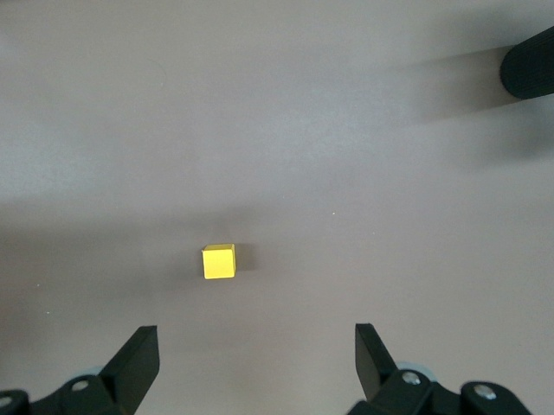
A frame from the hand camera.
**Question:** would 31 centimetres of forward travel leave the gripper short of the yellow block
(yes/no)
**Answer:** yes

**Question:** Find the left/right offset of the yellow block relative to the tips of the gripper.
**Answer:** left: 8.5 centimetres

